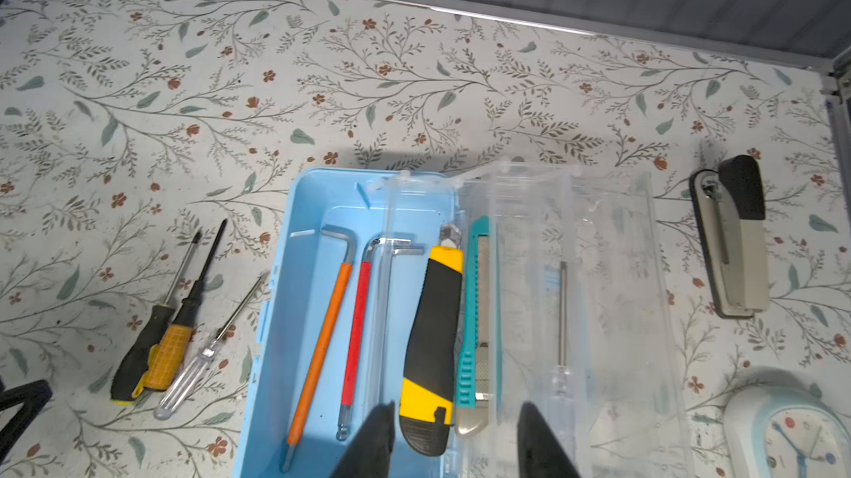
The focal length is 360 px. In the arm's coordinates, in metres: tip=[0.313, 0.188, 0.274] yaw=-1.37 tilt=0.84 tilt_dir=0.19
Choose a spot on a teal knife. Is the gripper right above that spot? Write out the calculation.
Teal knife: pixel (475, 318)
Spot straight below the gripper: (450, 388)
Error right in the image: about 0.019 m
Error up in the image: about 0.048 m
Image right, in the arm's axes = (cos(yaw), sin(yaw)) = (cos(-1.37), sin(-1.37)) = (0.199, -0.980)
Image up, in the arm's axes = (-sin(yaw), cos(yaw)) = (0.980, 0.199)
Move = error right * image right + error up * image up = 0.019 * (0.199, -0.980) + 0.048 * (0.980, 0.199) = (0.051, -0.009) m
Target = tip + move = (0.313, 0.188) + (0.051, -0.009) = (0.364, 0.179) m
Length of the move = sqrt(0.051^2 + (-0.009)^2) = 0.052 m
Lined up (within 0.02 m)? 0.052 >= 0.02, so no
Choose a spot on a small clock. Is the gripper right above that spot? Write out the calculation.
Small clock: pixel (793, 460)
Spot straight below the gripper: (450, 388)
Error right in the image: about 0.293 m
Error up in the image: about -0.058 m
Image right, in the arm's axes = (cos(yaw), sin(yaw)) = (cos(-1.37), sin(-1.37)) = (0.199, -0.980)
Image up, in the arm's axes = (-sin(yaw), cos(yaw)) = (0.980, 0.199)
Move = error right * image right + error up * image up = 0.293 * (0.199, -0.980) + (-0.058) * (0.980, 0.199) = (0.001, -0.299) m
Target = tip + move = (0.313, 0.188) + (0.001, -0.299) = (0.314, -0.111) m
Length of the move = sqrt(0.001^2 + (-0.299)^2) = 0.299 m
Lined up (within 0.02 m)? 0.299 >= 0.02, so no
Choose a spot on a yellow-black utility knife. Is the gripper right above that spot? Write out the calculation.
Yellow-black utility knife: pixel (434, 346)
Spot straight below the gripper: (450, 388)
Error right in the image: about -0.013 m
Error up in the image: about 0.027 m
Image right, in the arm's axes = (cos(yaw), sin(yaw)) = (cos(-1.37), sin(-1.37)) = (0.199, -0.980)
Image up, in the arm's axes = (-sin(yaw), cos(yaw)) = (0.980, 0.199)
Move = error right * image right + error up * image up = -0.013 * (0.199, -0.980) + 0.027 * (0.980, 0.199) = (0.024, 0.018) m
Target = tip + move = (0.313, 0.188) + (0.024, 0.018) = (0.337, 0.206) m
Length of the move = sqrt(0.024^2 + 0.018^2) = 0.030 m
Lined up (within 0.02 m)? 0.030 >= 0.02, so no
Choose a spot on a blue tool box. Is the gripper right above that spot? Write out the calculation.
Blue tool box: pixel (263, 460)
Spot straight below the gripper: (450, 388)
Error right in the image: about -0.152 m
Error up in the image: about -0.052 m
Image right, in the arm's axes = (cos(yaw), sin(yaw)) = (cos(-1.37), sin(-1.37)) = (0.199, -0.980)
Image up, in the arm's axes = (-sin(yaw), cos(yaw)) = (0.980, 0.199)
Move = error right * image right + error up * image up = -0.152 * (0.199, -0.980) + (-0.052) * (0.980, 0.199) = (-0.081, 0.139) m
Target = tip + move = (0.313, 0.188) + (-0.081, 0.139) = (0.232, 0.327) m
Length of the move = sqrt((-0.081)^2 + 0.139^2) = 0.161 m
Lined up (within 0.02 m)? 0.161 >= 0.02, so no
